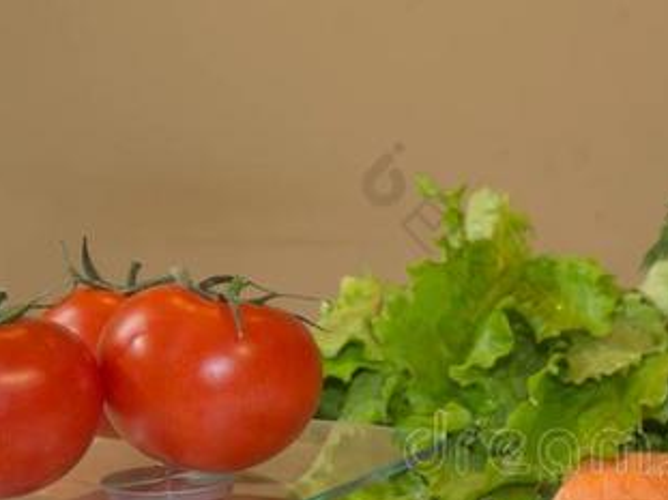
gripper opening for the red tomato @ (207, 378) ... 6.1 centimeters.
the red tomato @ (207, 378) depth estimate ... 57.8 centimeters.
